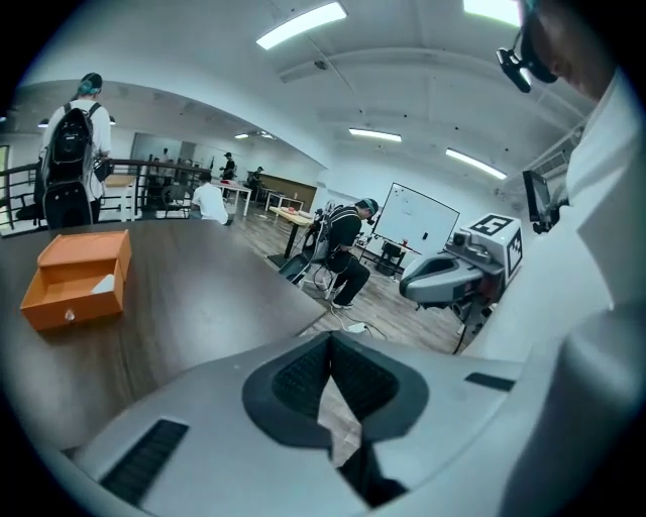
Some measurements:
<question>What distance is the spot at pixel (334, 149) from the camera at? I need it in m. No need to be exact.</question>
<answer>4.7 m</answer>
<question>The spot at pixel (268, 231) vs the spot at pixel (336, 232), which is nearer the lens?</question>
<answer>the spot at pixel (336, 232)</answer>
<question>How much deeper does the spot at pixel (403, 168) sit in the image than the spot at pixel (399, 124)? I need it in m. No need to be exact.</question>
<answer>1.1 m</answer>
